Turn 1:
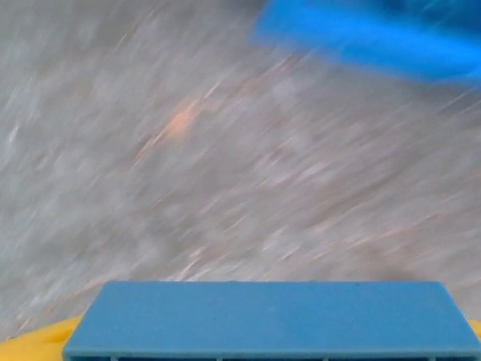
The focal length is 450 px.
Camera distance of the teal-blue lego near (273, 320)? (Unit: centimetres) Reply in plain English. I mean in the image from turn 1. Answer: 7.2 cm or so.
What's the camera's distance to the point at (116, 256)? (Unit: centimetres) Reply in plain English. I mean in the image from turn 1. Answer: Approximately 24.1 cm.
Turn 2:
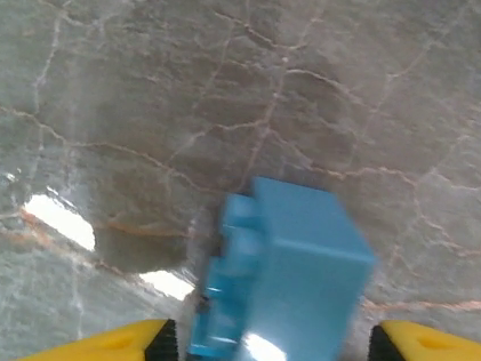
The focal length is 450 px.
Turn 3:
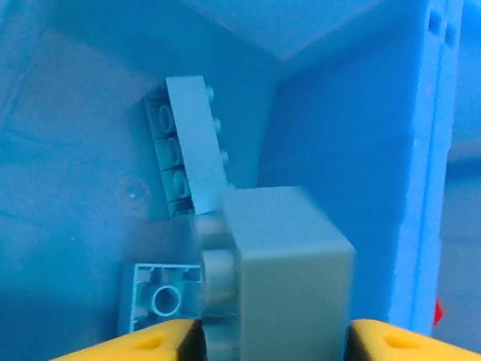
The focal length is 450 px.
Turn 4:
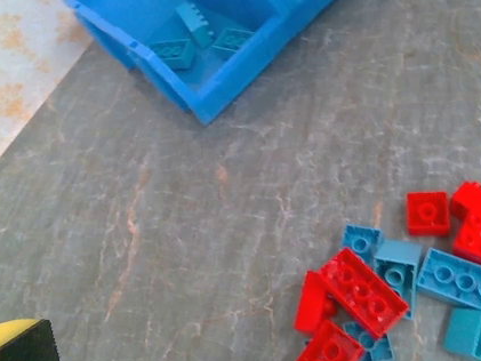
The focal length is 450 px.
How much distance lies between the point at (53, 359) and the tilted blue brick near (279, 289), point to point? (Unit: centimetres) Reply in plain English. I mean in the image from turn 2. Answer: Approximately 3.8 cm.
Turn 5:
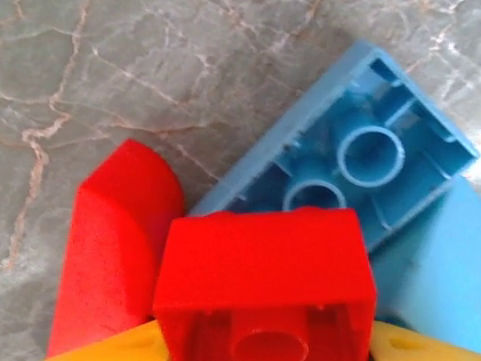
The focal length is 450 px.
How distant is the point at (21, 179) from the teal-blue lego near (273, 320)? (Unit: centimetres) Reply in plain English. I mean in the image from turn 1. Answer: Approximately 19.5 cm.
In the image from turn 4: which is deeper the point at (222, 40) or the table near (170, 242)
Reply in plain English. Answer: I think the point at (222, 40).
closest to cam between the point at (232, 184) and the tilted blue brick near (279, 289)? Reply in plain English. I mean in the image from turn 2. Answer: The closer one is the tilted blue brick near (279, 289).
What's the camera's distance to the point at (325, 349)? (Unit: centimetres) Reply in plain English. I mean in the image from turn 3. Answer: Depth: 8.4 cm.
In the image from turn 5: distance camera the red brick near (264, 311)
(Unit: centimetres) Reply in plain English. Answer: Looks like 6.4 cm.
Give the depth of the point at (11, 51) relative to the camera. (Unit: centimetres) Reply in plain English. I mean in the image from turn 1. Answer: The point at (11, 51) sits about 22.5 cm away.
